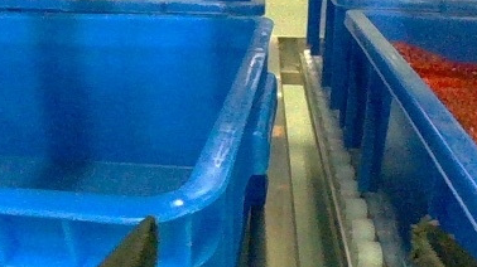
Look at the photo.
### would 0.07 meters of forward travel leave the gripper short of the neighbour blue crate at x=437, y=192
yes

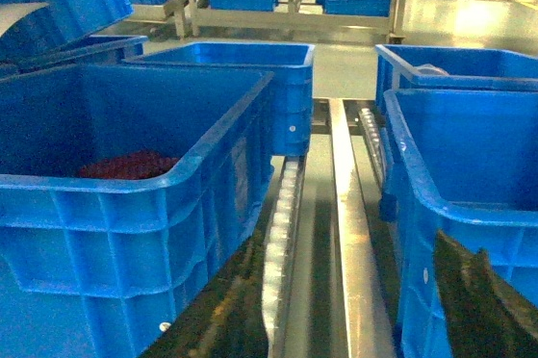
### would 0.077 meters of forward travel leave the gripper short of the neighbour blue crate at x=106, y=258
yes

